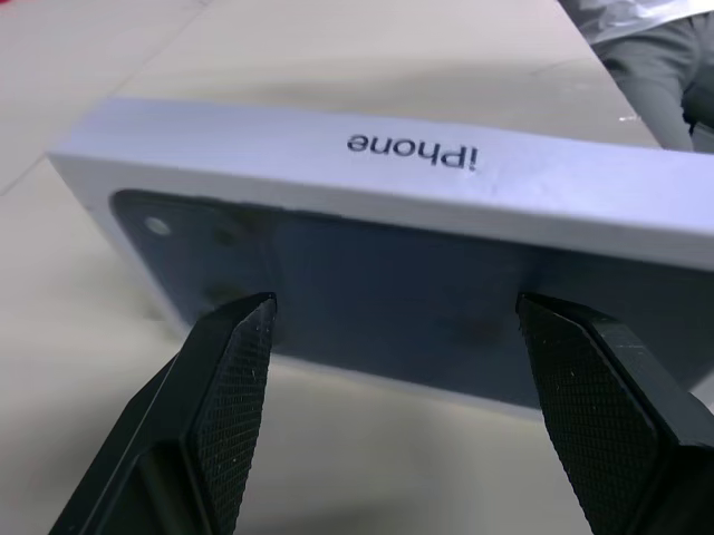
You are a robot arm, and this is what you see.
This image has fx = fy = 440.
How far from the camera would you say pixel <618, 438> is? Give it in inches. 2.5 in
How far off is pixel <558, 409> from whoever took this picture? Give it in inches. 3.2 in
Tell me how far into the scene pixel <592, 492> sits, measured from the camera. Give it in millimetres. 70 mm
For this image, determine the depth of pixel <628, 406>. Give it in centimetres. 6.2 cm
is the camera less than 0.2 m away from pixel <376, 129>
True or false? true
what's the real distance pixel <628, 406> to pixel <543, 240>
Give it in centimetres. 3.6 cm
